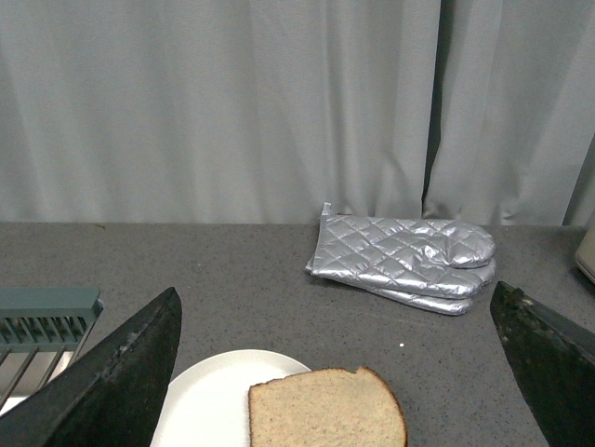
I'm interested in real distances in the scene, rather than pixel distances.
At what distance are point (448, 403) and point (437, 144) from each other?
1.209ft

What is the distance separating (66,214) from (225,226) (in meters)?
0.27

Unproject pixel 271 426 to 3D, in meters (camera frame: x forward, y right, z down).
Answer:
(0.327, -0.022, 0.174)

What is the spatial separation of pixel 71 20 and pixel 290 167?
13.58 inches

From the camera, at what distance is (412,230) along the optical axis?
0.57 meters

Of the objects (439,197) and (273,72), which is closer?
(273,72)

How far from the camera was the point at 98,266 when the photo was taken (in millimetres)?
532

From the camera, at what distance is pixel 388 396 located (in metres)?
0.33

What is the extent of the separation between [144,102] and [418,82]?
0.39m

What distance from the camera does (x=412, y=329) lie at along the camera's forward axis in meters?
0.45

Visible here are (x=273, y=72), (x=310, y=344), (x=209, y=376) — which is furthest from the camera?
(x=273, y=72)

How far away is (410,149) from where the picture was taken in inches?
22.05

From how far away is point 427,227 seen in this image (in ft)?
1.88

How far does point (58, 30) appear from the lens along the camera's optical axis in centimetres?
47.7

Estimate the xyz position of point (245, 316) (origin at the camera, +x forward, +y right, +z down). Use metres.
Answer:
(0.461, -0.064, 0.108)

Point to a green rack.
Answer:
(42, 321)

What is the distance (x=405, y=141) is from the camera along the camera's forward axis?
1.814ft

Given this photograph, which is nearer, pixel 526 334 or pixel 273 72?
pixel 526 334
